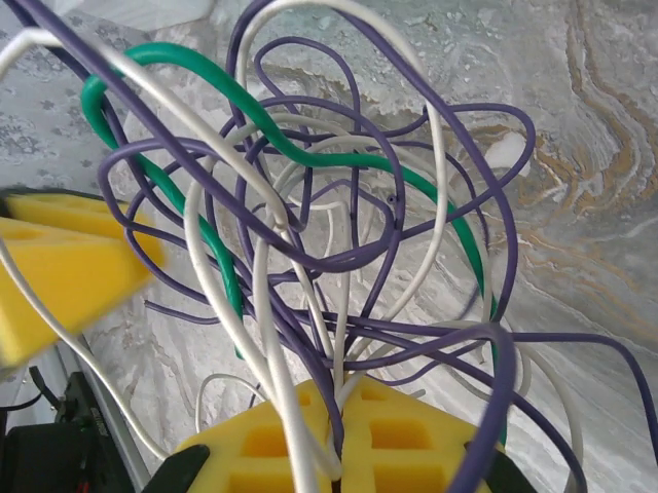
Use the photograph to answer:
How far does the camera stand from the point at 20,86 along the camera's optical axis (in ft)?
1.650

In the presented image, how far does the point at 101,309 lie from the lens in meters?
0.116

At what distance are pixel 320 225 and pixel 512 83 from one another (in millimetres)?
122

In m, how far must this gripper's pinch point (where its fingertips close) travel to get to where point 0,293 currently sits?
0.088

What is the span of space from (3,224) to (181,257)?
22.8cm

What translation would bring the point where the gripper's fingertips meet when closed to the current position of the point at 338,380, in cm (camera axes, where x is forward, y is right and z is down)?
(-1.3, 0.1, -0.9)

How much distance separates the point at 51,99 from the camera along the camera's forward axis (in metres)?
0.527

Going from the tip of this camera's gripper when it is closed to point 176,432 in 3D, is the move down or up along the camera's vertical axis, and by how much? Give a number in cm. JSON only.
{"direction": "down", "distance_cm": 10.2}

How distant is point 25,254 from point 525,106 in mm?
186

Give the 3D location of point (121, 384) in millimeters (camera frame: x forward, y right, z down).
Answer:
(372, -195, 129)

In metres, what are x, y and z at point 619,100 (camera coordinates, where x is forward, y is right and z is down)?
(0.146, 0.106, -0.054)

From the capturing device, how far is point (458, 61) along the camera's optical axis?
197 millimetres

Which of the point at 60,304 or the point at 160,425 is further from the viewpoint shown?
the point at 160,425

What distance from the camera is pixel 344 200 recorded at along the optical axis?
8.83 inches

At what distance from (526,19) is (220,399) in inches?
10.81

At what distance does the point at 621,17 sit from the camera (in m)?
0.151

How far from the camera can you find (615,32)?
152mm

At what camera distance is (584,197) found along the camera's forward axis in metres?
0.147

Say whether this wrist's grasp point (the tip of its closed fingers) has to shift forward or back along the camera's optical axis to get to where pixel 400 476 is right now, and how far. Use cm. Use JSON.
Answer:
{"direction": "back", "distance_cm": 3.5}

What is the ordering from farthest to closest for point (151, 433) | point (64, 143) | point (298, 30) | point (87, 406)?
point (64, 143), point (87, 406), point (151, 433), point (298, 30)

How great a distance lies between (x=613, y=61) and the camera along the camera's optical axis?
0.493ft

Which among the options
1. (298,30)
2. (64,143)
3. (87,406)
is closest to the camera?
(298,30)

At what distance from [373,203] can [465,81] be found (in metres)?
0.073

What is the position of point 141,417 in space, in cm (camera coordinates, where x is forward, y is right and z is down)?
(33.4, -15.9, 14.3)

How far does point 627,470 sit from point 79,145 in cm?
66.2

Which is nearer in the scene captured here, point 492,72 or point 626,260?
point 626,260

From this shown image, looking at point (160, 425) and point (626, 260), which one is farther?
point (160, 425)
